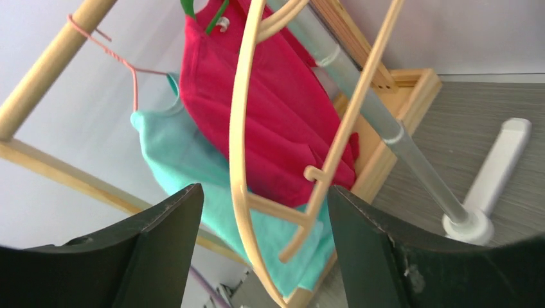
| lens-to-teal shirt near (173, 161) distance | 0.28 m. |
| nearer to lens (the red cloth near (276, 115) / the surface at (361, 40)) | The red cloth near (276, 115). |
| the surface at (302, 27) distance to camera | 0.21 m. |
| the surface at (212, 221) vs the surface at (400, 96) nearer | The surface at (212, 221). |
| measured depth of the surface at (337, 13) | 0.55 m. |
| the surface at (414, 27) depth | 0.55 m. |
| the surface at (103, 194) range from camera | 0.41 m. |
